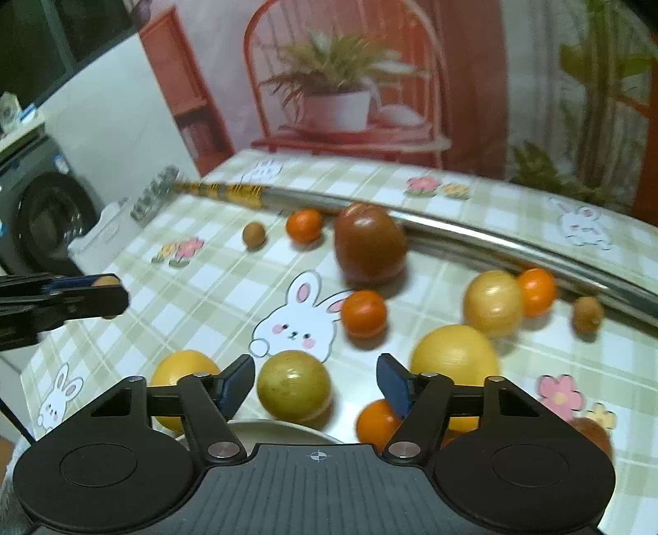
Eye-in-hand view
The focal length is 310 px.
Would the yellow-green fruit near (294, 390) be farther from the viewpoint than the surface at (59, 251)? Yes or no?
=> No.
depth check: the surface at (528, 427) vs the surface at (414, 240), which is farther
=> surface at (414, 240)
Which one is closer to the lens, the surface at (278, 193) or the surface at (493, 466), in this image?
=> surface at (493, 466)
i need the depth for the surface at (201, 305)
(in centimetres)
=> 28.7
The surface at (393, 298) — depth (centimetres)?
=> 23.9
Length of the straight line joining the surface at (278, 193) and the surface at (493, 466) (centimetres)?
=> 34.1
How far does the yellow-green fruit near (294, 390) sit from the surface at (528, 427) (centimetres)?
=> 12.3
